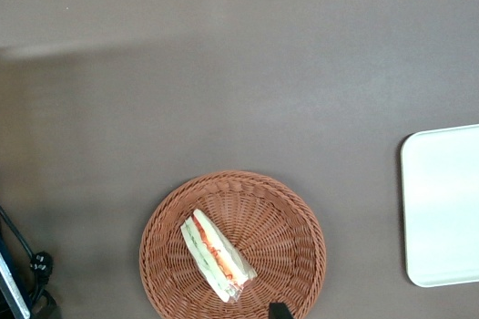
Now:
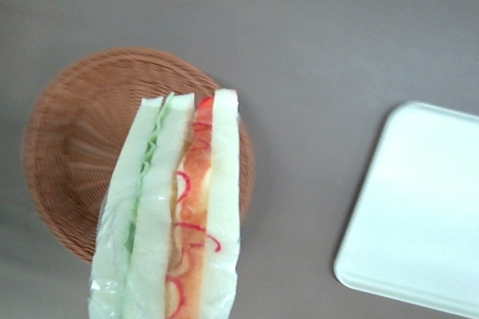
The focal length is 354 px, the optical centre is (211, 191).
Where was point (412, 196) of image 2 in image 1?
[444, 198]
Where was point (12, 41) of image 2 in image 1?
[103, 200]
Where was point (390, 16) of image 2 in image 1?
[371, 83]
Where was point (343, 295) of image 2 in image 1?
[426, 296]
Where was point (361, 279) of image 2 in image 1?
[433, 277]
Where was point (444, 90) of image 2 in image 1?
[433, 116]
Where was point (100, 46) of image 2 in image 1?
[170, 180]
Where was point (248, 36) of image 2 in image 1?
[276, 133]
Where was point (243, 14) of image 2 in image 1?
[267, 119]
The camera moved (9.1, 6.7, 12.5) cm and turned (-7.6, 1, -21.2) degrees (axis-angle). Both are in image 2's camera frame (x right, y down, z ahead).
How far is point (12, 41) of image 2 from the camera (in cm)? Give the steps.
Same point in image 1: (103, 200)
Lens distortion: small
With the camera's turn undone = (103, 200) rotated by (7.6, -1, 21.2) degrees = (108, 112)
Disparity in x = 108 - 12 = 96 px
Pixels from centre = 108 - 211 = -103 px
Depth = (focal length * move right - pixels from centre * move ahead) / disparity = (354 * 9.1 - (-103) * 12.5) / 96 = (3221.4 - (-1287.5)) / 96 = 4508.9 / 96 = 47.0 cm
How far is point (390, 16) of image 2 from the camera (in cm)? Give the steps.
Same point in image 1: (371, 83)
Lens distortion: small
With the camera's turn undone = (371, 83) rotated by (7.6, -1, 21.2) degrees = (407, 99)
Disparity in y = 99 - 16 = 83 px
Pixels from centre = 99 - 191 = -92 px
Depth = (focal length * move down - pixels from centre * move ahead) / disparity = (354 * 6.7 - (-92) * 12.5) / 83 = (2371.8 - (-1150)) / 83 = 3521.8 / 83 = 42.4 cm
